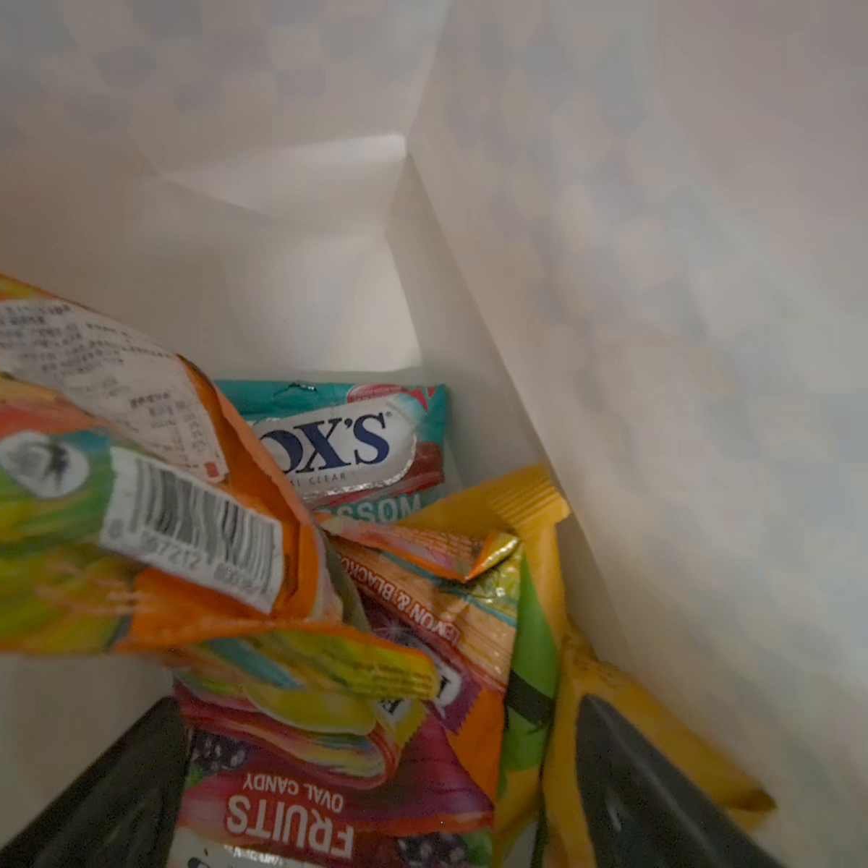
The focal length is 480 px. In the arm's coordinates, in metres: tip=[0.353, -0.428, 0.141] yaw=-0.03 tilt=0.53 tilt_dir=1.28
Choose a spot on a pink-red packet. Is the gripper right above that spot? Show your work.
Pink-red packet: pixel (294, 819)
Going straight down, the gripper lands at: (364, 672)
Offset right in the image ≈ -0.017 m
Offset up in the image ≈ -0.064 m
Image right, in the arm's axes = (cos(yaw), sin(yaw)) = (cos(-0.03), sin(-0.03)) = (1.000, -0.030)
Image up, in the arm's axes = (-sin(yaw), cos(yaw)) = (0.030, 1.000)
Move = offset right × image right + offset up × image up = -0.017 × (1.000, -0.030) + (-0.064) × (0.030, 1.000) = (-0.019, -0.063) m
Target = tip + move = (0.353, -0.428) + (-0.019, -0.063) = (0.334, -0.491) m
Distance to move = √((-0.019)² + (-0.063)²) = 0.066 m
Lined up (within 0.02 m)? 0.066 ≥ 0.02, so no
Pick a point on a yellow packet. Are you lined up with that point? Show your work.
Yellow packet: pixel (534, 511)
Going straight down, the gripper lands at: (364, 672)
Offset right in the image ≈ 0.055 m
Offset up in the image ≈ 0.034 m
Image right, in the arm's axes = (cos(yaw), sin(yaw)) = (cos(-0.03), sin(-0.03)) = (1.000, -0.030)
Image up, in the arm's axes = (-sin(yaw), cos(yaw)) = (0.030, 1.000)
Move = offset right × image right + offset up × image up = 0.055 × (1.000, -0.030) + 0.034 × (0.030, 1.000) = (0.056, 0.032) m
Target = tip + move = (0.353, -0.428) + (0.056, 0.032) = (0.409, -0.396) m
Distance to move = √(0.056² + 0.032²) = 0.064 m
Lined up (within 0.02 m)? 0.064 ≥ 0.02, so no
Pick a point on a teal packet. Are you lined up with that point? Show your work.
Teal packet: pixel (354, 443)
Going straight down, the gripper lands at: (364, 672)
Offset right in the image ≈ 0.004 m
Offset up in the image ≈ 0.055 m
Image right, in the arm's axes = (cos(yaw), sin(yaw)) = (cos(-0.03), sin(-0.03)) = (1.000, -0.030)
Image up, in the arm's axes = (-sin(yaw), cos(yaw)) = (0.030, 1.000)
Move = offset right × image right + offset up × image up = 0.004 × (1.000, -0.030) + 0.055 × (0.030, 1.000) = (0.006, 0.055) m
Target = tip + move = (0.353, -0.428) + (0.006, 0.055) = (0.359, -0.373) m
Distance to move = √(0.006² + 0.055²) = 0.055 m
Lined up (within 0.02 m)? 0.055 ≥ 0.02, so no
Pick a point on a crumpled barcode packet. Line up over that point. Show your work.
Crumpled barcode packet: pixel (84, 526)
Going straight down, the gripper lands at: (364, 672)
Offset right in the image ≈ -0.044 m
Offset up in the image ≈ 0.039 m
Image right, in the arm's axes = (cos(yaw), sin(yaw)) = (cos(-0.03), sin(-0.03)) = (1.000, -0.030)
Image up, in the arm's axes = (-sin(yaw), cos(yaw)) = (0.030, 1.000)
Move = offset right × image right + offset up × image up = -0.044 × (1.000, -0.030) + 0.039 × (0.030, 1.000) = (-0.043, 0.040) m
Target = tip + move = (0.353, -0.428) + (-0.043, 0.040) = (0.310, -0.388) m
Distance to move = √((-0.043)² + 0.040²) = 0.059 m
Lined up to begin with (within 0.02 m)? 0.059 ≥ 0.02, so no
